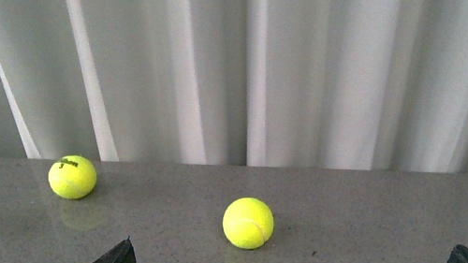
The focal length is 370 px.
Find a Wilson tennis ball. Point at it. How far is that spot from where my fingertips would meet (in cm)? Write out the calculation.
Where the fingertips would meet: pixel (283, 253), depth ≈ 10.0 cm
Wilson tennis ball: pixel (71, 176), depth ≈ 57.4 cm
Ahead = object depth - fingertip depth = 57.4 - 10.0 = 47.4 cm
Right of the fingertips ≈ -29.0 cm
Down from the fingertips ≈ -1.1 cm
Straight-line distance = √(ahead² + right² + down²) = √(47.4² + (-29.0)² + (-1.1)²) = 55.6 cm
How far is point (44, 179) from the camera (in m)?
0.668
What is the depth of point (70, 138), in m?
0.733
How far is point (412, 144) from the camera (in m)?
0.714
